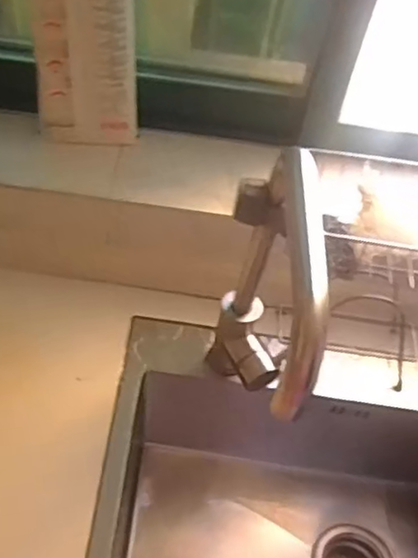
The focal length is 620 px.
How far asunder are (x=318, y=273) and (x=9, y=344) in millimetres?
474

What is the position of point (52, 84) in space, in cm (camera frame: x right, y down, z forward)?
(-18.4, -22.6, 72.2)

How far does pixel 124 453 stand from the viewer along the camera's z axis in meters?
0.684

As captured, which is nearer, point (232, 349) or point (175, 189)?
point (232, 349)

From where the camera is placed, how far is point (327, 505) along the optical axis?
1.088 metres

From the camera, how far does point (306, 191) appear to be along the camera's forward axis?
18.52 inches

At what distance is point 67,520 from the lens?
0.648 meters

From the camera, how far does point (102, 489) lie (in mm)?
660

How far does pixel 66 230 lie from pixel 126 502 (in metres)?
0.369

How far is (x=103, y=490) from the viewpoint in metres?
0.659

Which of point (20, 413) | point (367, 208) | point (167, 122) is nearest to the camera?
point (367, 208)

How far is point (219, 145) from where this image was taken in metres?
0.804

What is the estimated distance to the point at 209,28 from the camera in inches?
54.07

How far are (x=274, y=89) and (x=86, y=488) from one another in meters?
0.519

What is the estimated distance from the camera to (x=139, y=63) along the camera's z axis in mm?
763

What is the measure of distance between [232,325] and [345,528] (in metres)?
0.373

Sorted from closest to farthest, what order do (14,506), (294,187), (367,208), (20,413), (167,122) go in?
(294,187) < (367,208) < (14,506) < (20,413) < (167,122)

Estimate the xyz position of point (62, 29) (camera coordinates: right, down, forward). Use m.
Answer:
(-0.162, -0.274, 0.684)

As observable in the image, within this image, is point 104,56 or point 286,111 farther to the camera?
point 286,111

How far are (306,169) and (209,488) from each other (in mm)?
787

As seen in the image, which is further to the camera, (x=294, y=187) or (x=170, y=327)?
(x=170, y=327)

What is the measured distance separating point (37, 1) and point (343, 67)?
1.134ft

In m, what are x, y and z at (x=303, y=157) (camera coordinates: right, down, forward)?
(0.071, -0.093, 0.496)
